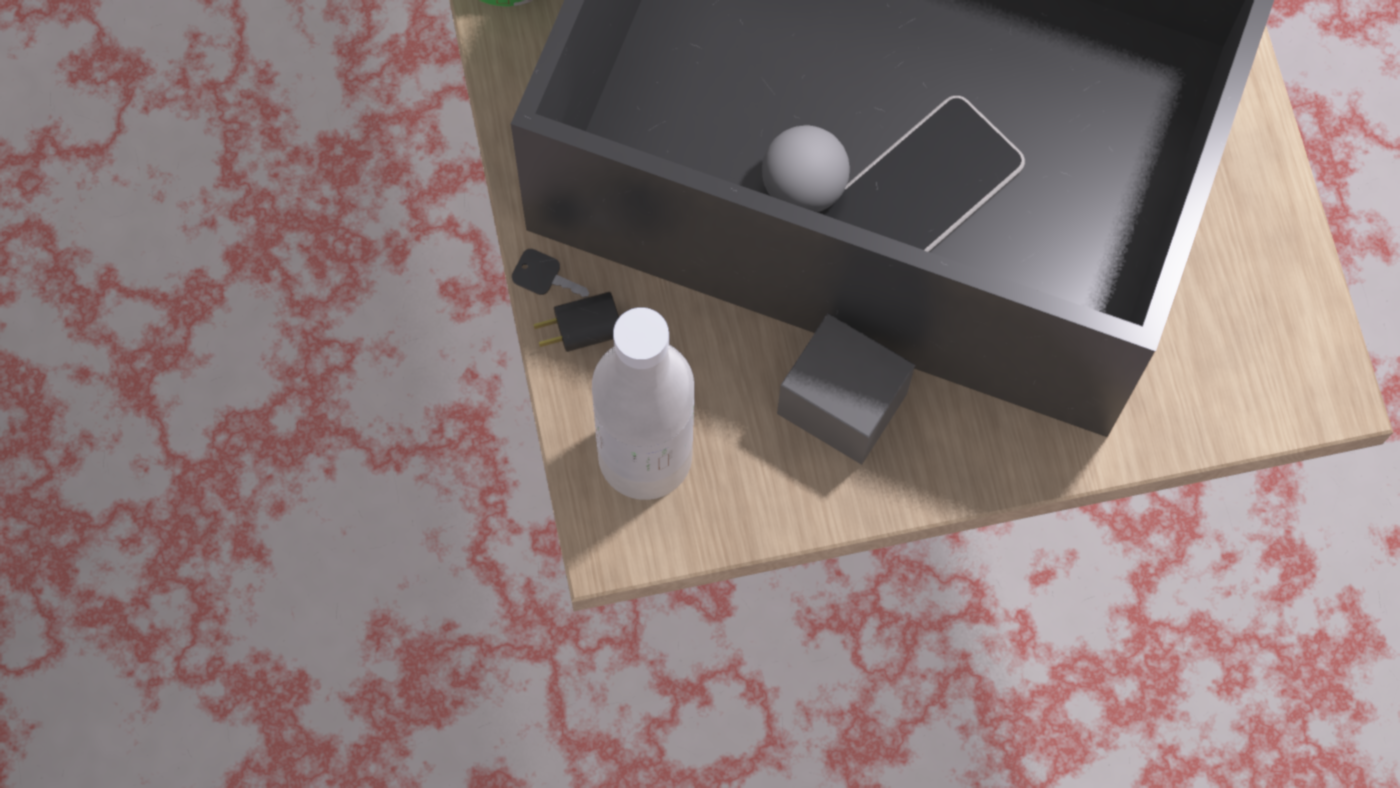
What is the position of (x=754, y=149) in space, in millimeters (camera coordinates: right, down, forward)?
(36, -162, 1683)

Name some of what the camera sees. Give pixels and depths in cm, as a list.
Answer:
- phone [931, 178]: 166.9 cm
- key [542, 274]: 165.4 cm

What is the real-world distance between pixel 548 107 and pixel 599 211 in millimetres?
81

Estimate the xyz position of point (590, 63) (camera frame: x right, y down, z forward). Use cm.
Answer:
(-7.0, -21.0, 162.0)

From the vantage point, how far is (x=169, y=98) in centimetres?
266.4

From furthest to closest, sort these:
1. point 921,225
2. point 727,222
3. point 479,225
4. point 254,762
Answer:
point 479,225, point 254,762, point 921,225, point 727,222

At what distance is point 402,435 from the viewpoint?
2.55 meters

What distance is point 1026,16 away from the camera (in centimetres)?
171.6

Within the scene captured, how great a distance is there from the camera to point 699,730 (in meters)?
2.46

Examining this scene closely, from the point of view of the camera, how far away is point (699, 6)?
1.72m

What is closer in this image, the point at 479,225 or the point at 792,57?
the point at 792,57

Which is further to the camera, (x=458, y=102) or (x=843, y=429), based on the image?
(x=458, y=102)

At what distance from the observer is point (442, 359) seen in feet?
8.46

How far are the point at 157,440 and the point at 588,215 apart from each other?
3.515 feet

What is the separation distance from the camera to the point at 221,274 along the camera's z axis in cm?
260.3

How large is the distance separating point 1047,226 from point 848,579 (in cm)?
89.5

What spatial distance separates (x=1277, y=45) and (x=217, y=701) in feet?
4.23

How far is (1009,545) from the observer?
8.277 feet
